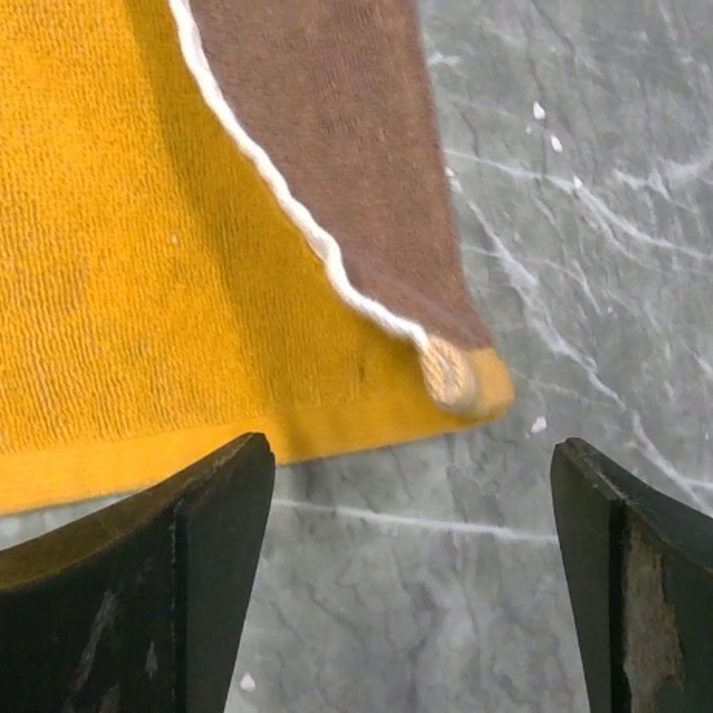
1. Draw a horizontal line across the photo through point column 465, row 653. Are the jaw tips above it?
yes
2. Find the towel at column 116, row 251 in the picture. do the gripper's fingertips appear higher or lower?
lower
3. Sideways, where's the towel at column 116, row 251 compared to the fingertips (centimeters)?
left 6.9 cm
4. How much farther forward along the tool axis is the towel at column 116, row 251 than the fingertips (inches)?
approximately 1.6 in
